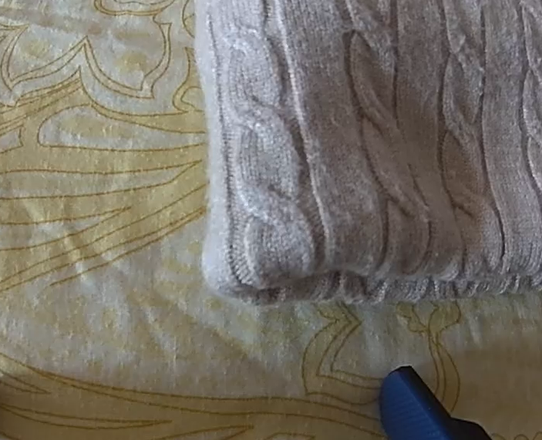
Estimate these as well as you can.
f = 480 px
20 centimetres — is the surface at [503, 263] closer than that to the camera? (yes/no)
Yes
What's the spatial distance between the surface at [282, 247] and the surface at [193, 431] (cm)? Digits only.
5.1
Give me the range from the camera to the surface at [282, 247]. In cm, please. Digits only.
8.4
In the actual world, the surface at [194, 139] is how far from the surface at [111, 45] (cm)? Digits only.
4.7
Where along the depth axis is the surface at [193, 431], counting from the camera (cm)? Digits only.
10.1
